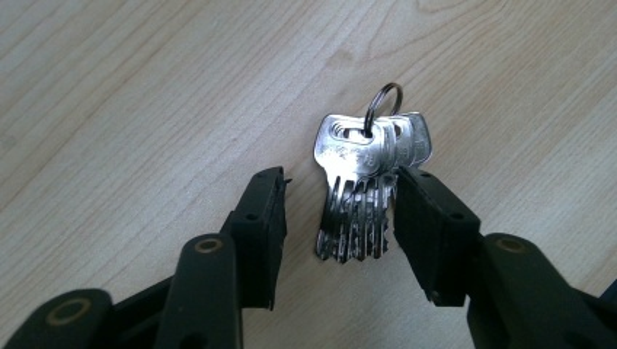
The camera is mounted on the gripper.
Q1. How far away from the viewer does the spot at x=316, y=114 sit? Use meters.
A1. 0.118 m

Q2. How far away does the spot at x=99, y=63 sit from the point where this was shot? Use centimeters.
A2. 11.5 cm

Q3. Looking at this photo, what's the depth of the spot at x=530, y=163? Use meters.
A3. 0.121 m

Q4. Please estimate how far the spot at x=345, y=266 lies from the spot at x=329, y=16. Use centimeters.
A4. 9.4 cm

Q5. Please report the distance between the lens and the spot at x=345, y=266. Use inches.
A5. 4.6 in

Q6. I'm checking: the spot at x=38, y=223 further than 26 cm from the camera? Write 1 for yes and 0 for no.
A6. 0

